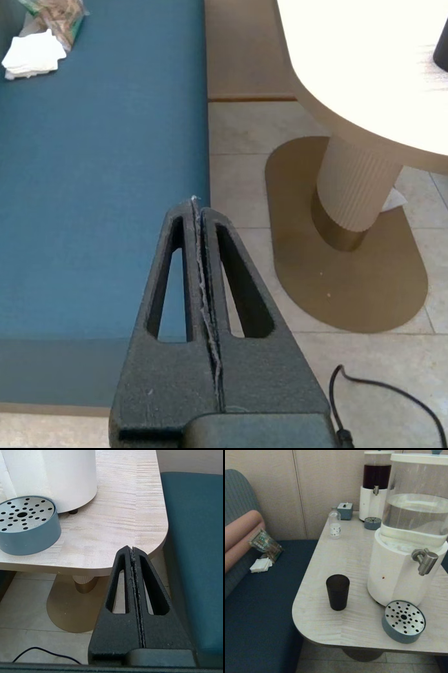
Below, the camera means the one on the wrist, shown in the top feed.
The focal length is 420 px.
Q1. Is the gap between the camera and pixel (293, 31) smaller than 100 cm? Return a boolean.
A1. True

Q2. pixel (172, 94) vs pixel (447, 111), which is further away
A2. pixel (172, 94)

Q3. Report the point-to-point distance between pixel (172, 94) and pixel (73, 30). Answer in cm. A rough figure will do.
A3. 38

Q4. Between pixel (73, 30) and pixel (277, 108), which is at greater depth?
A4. pixel (277, 108)

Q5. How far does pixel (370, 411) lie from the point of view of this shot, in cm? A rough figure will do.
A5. 98

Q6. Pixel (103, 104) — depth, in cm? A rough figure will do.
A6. 89

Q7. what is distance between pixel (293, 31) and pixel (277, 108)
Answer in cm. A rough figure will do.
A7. 118

